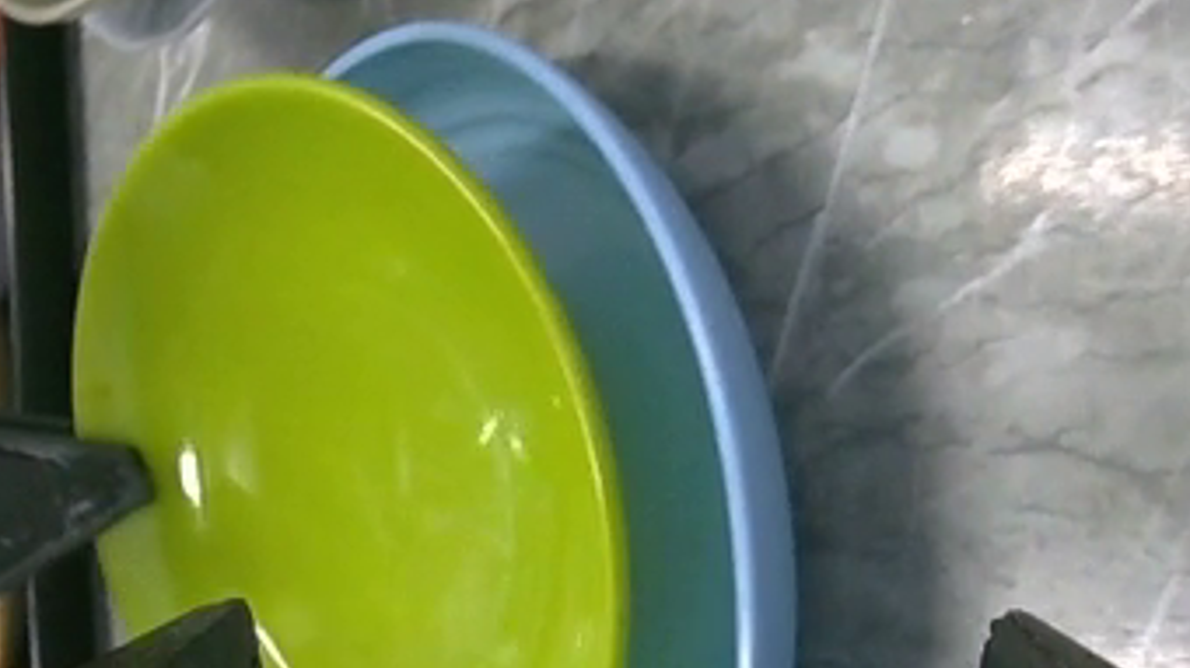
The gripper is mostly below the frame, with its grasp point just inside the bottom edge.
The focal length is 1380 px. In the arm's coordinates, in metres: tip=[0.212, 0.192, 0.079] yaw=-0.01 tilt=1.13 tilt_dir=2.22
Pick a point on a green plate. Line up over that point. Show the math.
Green plate: pixel (323, 337)
Spot straight below the gripper: (1014, 581)
Offset right in the picture ≈ -0.133 m
Offset up in the picture ≈ 0.036 m
Picture right, in the arm's axes = (cos(yaw), sin(yaw)) = (cos(-0.01), sin(-0.01)) = (1.000, -0.010)
Picture up, in the arm's axes = (-sin(yaw), cos(yaw)) = (0.010, 1.000)
Move = offset right × picture right + offset up × picture up = -0.133 × (1.000, -0.010) + 0.036 × (0.010, 1.000) = (-0.133, 0.037) m
New position = tip + move = (0.212, 0.192) + (-0.133, 0.037) = (0.079, 0.229) m
Distance to move = √((-0.133)² + 0.037²) = 0.138 m
Lined up to begin with (within 0.02 m)? 0.138 ≥ 0.02, so no
